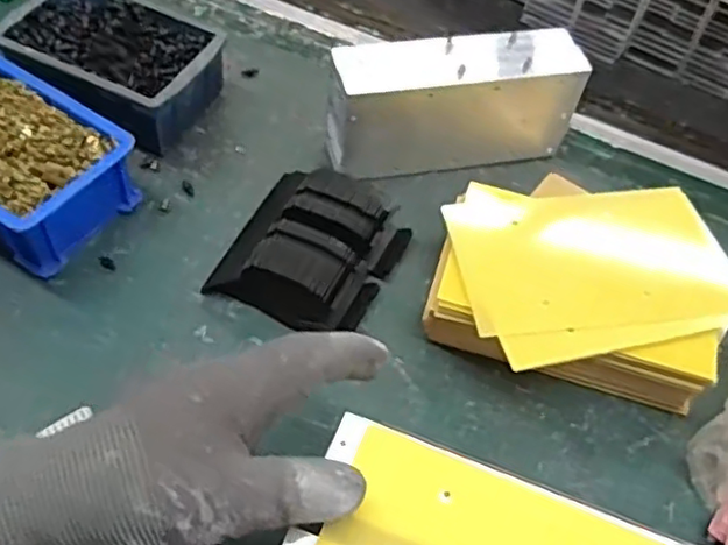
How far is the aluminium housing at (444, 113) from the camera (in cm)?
51.4
